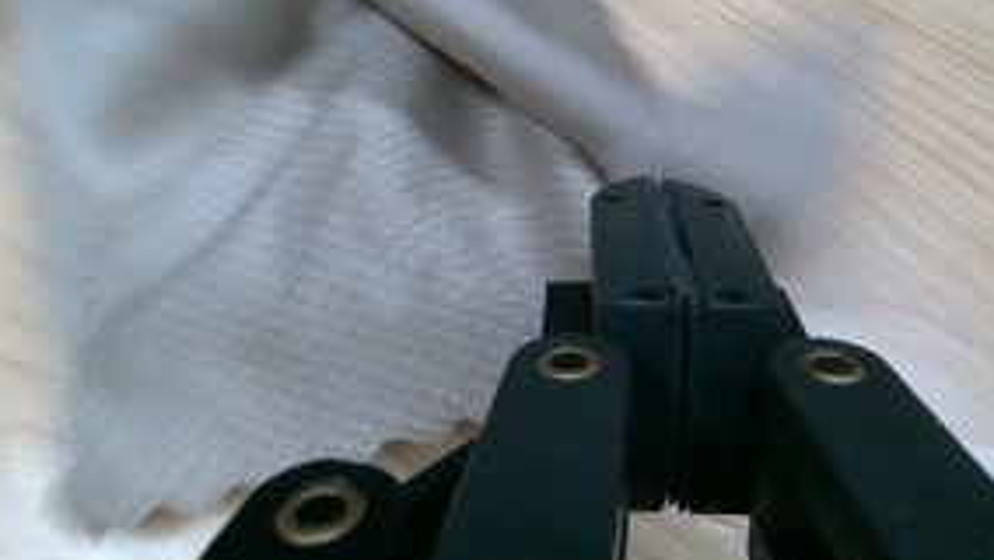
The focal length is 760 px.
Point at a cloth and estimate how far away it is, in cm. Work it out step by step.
Pixel: (341, 103)
Endpoints: (30, 169), (663, 98)
Size in pixels = sqrt((663 - 30)^2 + (169 - 98)^2) = 637 px
Real size: about 13.7 cm
Depth = focal length * real size / size in pixels = 760 * 13.7 / 637 = 16.3 cm
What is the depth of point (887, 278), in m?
0.153
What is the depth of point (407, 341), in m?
0.126
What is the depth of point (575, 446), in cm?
6.1
